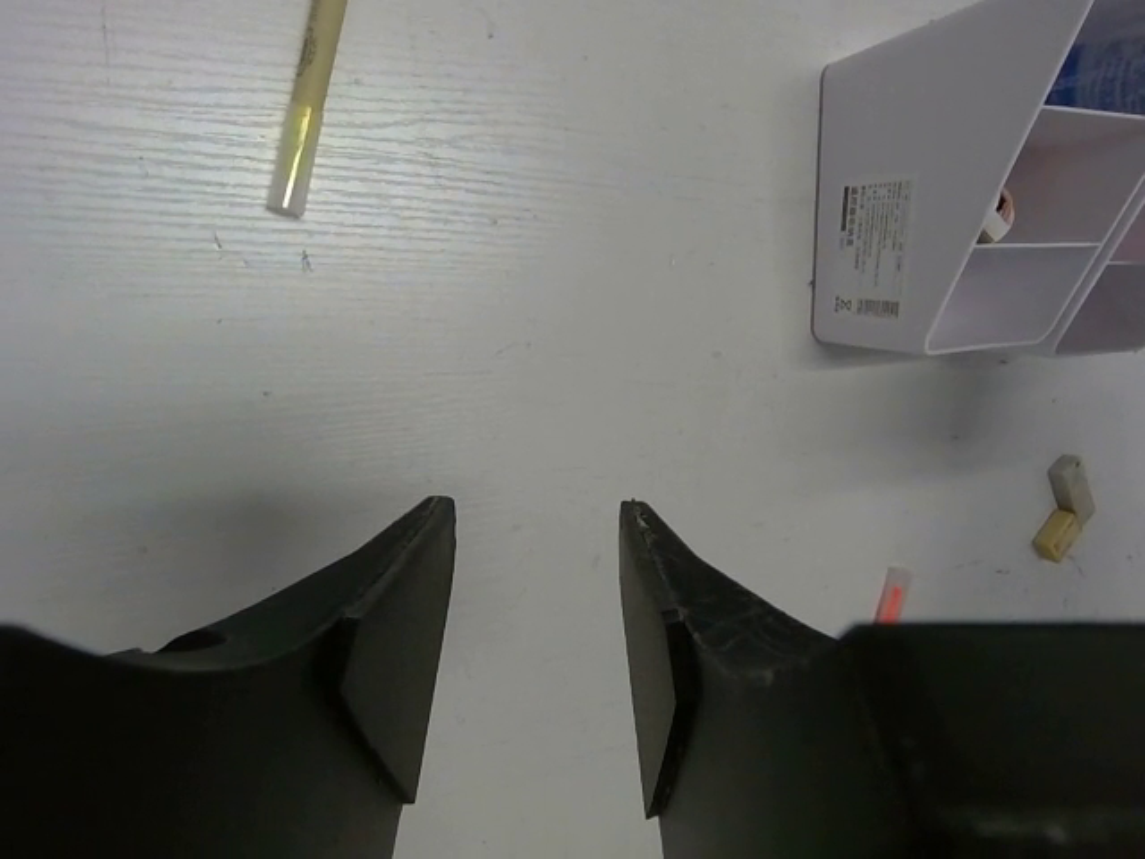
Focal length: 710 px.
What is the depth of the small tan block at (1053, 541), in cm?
50.5
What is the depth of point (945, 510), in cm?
46.0
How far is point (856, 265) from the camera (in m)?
0.347
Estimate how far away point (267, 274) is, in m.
0.265
